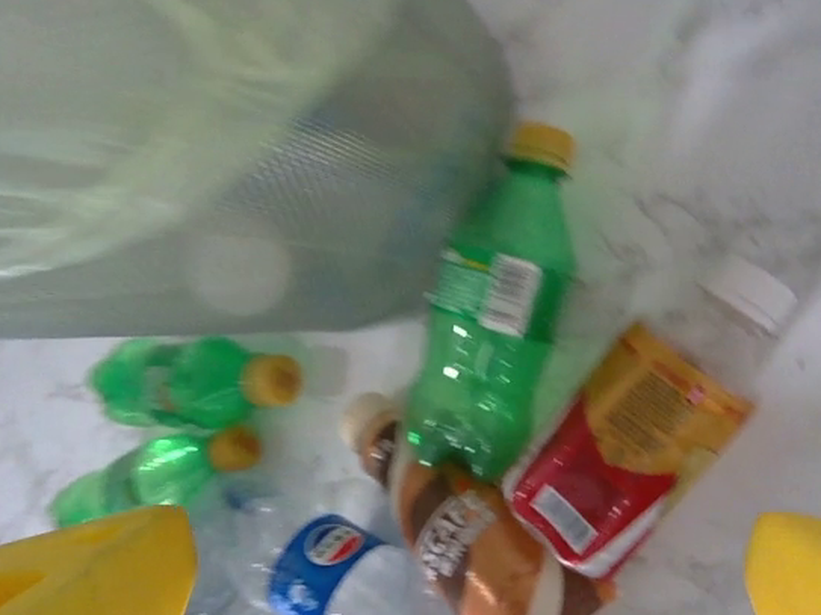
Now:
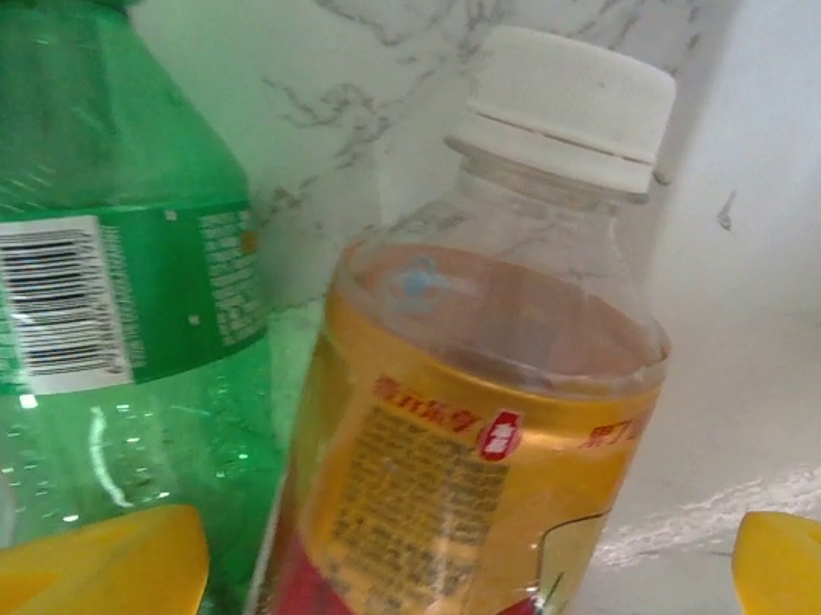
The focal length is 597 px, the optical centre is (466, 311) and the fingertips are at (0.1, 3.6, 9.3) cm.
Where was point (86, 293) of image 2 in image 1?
[520, 294]
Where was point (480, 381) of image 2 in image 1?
[695, 371]
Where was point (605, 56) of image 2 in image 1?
[772, 280]
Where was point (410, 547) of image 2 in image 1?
[640, 429]
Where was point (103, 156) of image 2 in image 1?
[542, 242]
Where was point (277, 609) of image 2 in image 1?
[559, 448]
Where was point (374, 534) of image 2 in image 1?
[626, 420]
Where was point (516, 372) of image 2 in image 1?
[708, 374]
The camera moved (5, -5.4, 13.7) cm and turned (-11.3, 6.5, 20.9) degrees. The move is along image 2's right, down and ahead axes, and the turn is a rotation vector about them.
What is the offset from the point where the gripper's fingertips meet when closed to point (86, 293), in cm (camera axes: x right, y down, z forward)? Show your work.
Same point in image 1: (520, 294)
Lens distortion: small
Without the rotation = (520, 294) rotated by (11.3, -6.5, -20.9) degrees = (422, 170)
Shift in x = 422 − 86 = 336 px
Pixels from centre = 422 − 466 = -44 px
Depth = (focal length × move right − pixels from centre × move ahead) ÷ shift = (597 × 5 − (-44) × 13.7) ÷ 336 = (2985 − (-602.8)) ÷ 336 = 3587.8 ÷ 336 = 10.7 cm
Right of the camera = (x − centre x) × depth ÷ focal length = (86 − 466) × 10.7 ÷ 597 = -6.8 cm
Down from the camera = (y − centre y) × depth ÷ focal length = (293 − 311) × 10.7 ÷ 597 = -0.3 cm
From the fingertips = (right, down, depth) − fingertips = (-6.8, -0.3, 10.7) − (0.1, 3.6, 9.3) = (-6.9, -3.9, 1.4) cm
Between the fingers? no
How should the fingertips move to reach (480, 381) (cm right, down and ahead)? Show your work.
Same point in image 1: (695, 371)
Lens distortion: small
Without the rotation = (695, 371) rotated by (11.3, -6.5, -20.9) degrees = (609, 184)
Shift in y = 184 − 381 = -197 px
Pixels from centre = 184 − 311 = -127 px
Depth = (focal length × move down − pixels from centre × move ahead) ÷ shift = (597 × (-5.4) − (-127) × 13.7) ÷ (-197) = (-3223.8 − (-1739.9)) ÷ (-197) = -1483.9 ÷ (-197) = 7.5 cm
Right of the camera = (x − centre x) × depth ÷ focal length = (480 − 466) × 7.5 ÷ 597 = 0.2 cm
Down from the camera = (y − centre y) × depth ÷ focal length = (381 − 311) × 7.5 ÷ 597 = 0.9 cm
From the fingertips = (right, down, depth) − fingertips = (0.2, 0.9, 7.5) − (0.1, 3.6, 9.3) = (0.1, -2.7, -1.8) cm
Between the fingers? no
